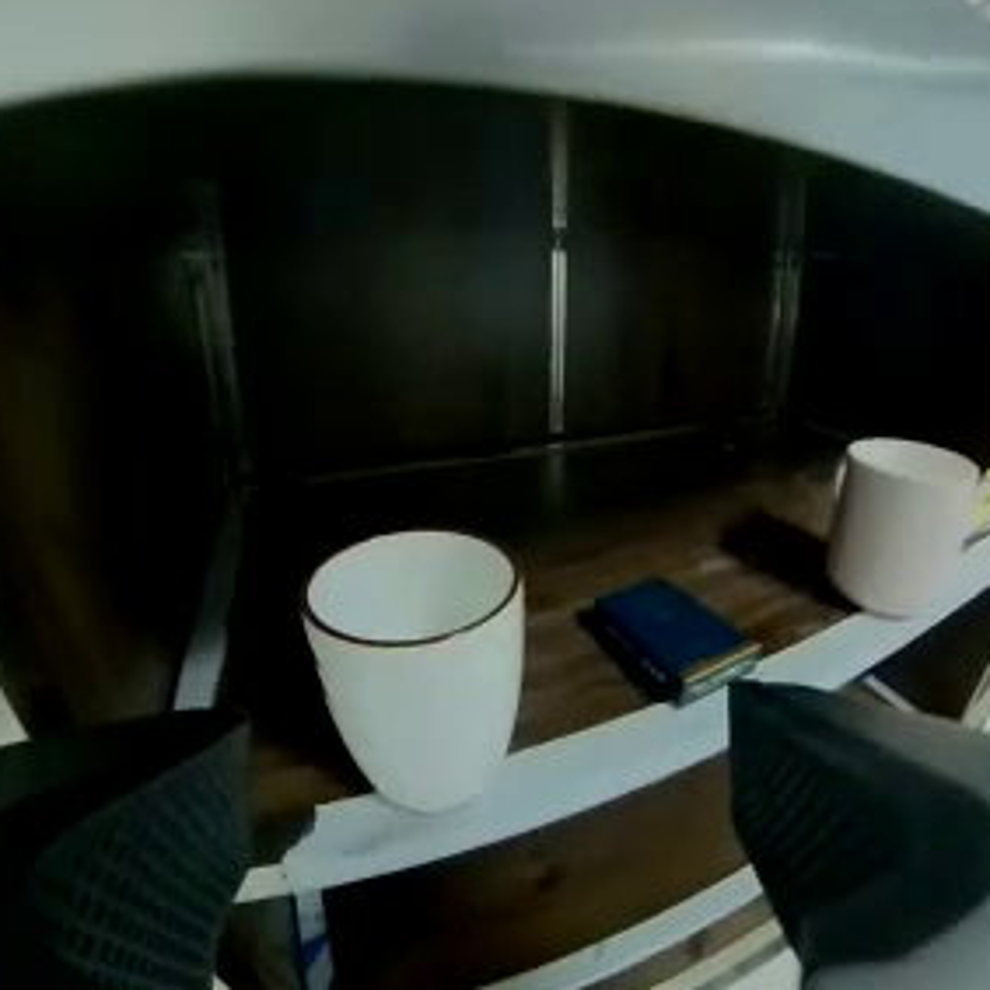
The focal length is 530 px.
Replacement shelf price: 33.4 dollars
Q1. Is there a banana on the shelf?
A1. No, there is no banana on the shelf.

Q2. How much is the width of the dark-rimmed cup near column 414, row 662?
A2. 71 mm.

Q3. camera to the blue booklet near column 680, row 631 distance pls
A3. 262 mm.

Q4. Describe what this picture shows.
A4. Two dark gripper fingers are open in front of a dark wooden shelf with a light edge, which holds a white cup with a dark rim, a small dark blue book-like item and a pale mug.

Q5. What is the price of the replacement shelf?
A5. The replacement shelf costs 33.4 dollars.

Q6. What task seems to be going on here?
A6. A gripper seems to be reaching toward a shelf to pick up or put down a cup.

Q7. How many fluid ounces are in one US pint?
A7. 16 fluid ounces

